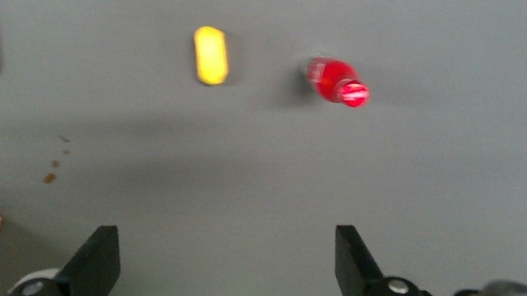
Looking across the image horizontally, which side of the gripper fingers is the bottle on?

right

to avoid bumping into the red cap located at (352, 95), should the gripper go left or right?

left

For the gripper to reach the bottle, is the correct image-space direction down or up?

up

